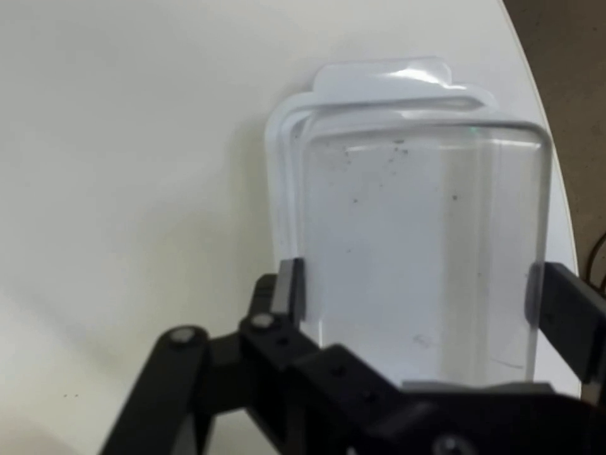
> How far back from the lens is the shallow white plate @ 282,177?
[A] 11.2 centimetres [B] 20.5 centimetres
[B]
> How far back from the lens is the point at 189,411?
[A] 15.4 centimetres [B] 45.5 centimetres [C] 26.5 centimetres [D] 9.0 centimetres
[D]
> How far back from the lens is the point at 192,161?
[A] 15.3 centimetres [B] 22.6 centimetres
[B]
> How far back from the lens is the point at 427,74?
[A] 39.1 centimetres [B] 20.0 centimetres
[B]
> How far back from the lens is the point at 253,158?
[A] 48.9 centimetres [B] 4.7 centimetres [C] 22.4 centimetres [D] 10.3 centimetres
[C]
